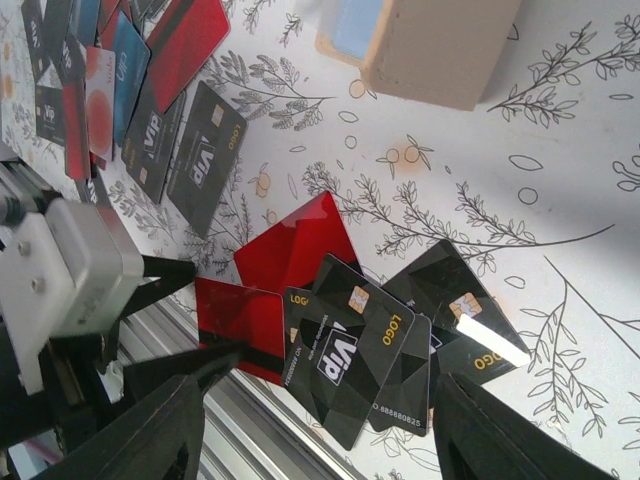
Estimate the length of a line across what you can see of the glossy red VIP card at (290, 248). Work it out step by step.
Actual size ≈ 3.7 cm
Opposite edges: (280, 221), (306, 287)
Apparent size = sqrt((306 - 280)^2 + (287 - 221)^2) = 71 px
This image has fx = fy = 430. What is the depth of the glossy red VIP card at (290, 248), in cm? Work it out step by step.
Distance from the camera = focal length * actual size / apparent size = 430 * 3.7 / 71 = 22.4 cm
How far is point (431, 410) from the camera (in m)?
0.18
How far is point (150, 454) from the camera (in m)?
0.07
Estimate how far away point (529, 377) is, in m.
0.15
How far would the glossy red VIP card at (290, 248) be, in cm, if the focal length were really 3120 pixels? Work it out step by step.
Distance from the camera = focal length * actual size / apparent size = 3120 * 3.7 / 71 = 162.6 cm
